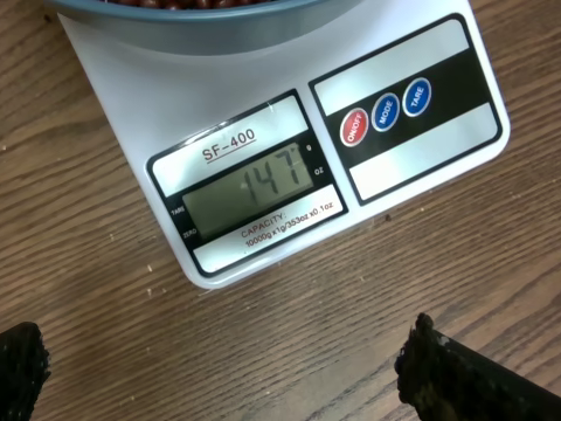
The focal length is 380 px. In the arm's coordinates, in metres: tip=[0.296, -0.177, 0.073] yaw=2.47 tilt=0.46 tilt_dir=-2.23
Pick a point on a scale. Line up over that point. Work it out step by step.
Scale: at (285, 138)
Going straight down, the gripper lands at: (231, 285)
Offset right in the image ≈ 0.022 m
Offset up in the image ≈ 0.064 m
Image right, in the arm's axes = (cos(yaw), sin(yaw)) = (cos(2.47), sin(2.47)) = (-0.783, 0.622)
Image up, in the arm's axes = (-sin(yaw), cos(yaw)) = (-0.622, -0.783)
Move = offset right × image right + offset up × image up = 0.022 × (-0.783, 0.622) + 0.064 × (-0.622, -0.783) = (-0.057, -0.036) m
New position = tip + move = (0.296, -0.177) + (-0.057, -0.036) = (0.239, -0.213) m
Length of the move = √((-0.057)² + (-0.036)²) = 0.067 m
Lined up already (within 0.02 m)? 0.067 ≥ 0.02, so no
